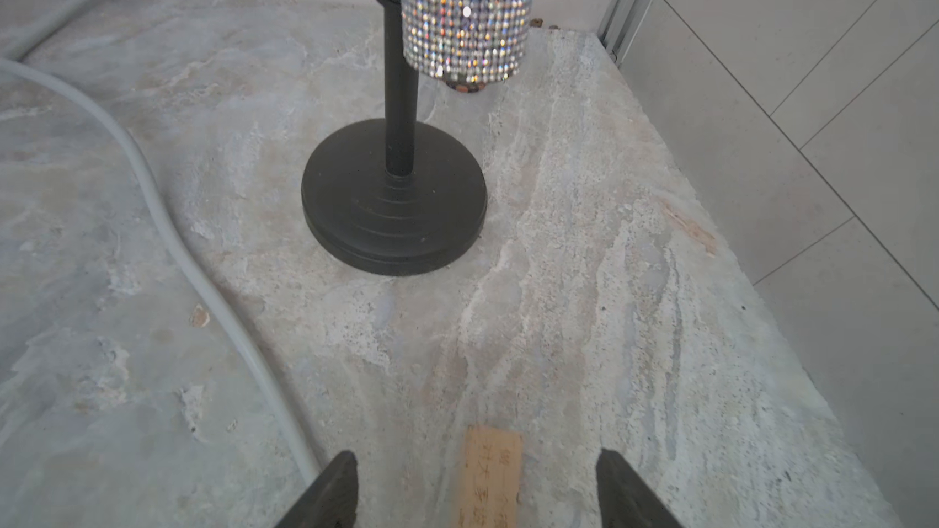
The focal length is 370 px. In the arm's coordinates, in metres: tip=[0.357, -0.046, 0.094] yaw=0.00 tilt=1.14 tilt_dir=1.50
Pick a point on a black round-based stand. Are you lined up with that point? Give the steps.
Black round-based stand: pixel (398, 225)
Where the gripper would land if it went straight down: (449, 504)
Error right in the picture: about -0.039 m
Error up in the picture: about 0.121 m
Picture right, in the arm's axes = (cos(yaw), sin(yaw)) = (cos(0.00), sin(0.00)) = (1.000, 0.000)
Picture up, in the arm's axes = (-sin(yaw), cos(yaw)) = (0.000, 1.000)
Move = error right * picture right + error up * picture up = -0.039 * (1.000, 0.000) + 0.121 * (0.000, 1.000) = (-0.039, 0.121) m
Target = tip + move = (0.357, -0.046) + (-0.039, 0.121) = (0.318, 0.075) m
Distance to move = sqrt((-0.039)^2 + 0.121^2) = 0.127 m
Lined up (within 0.02 m)? 0.127 >= 0.02, so no
